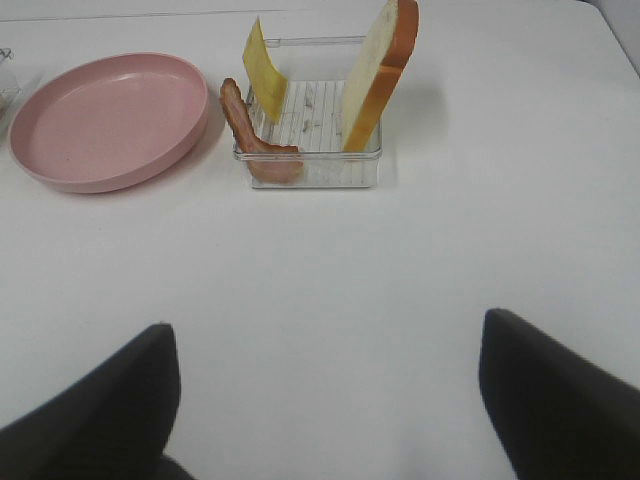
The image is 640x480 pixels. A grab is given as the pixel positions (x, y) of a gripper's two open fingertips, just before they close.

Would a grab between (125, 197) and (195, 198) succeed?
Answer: No

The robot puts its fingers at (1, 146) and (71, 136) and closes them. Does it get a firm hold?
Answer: Yes

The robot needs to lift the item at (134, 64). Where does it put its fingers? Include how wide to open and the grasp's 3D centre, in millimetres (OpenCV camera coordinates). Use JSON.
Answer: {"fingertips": [[155, 131], [217, 132]], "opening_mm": 67, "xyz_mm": [-142, -95, 530]}

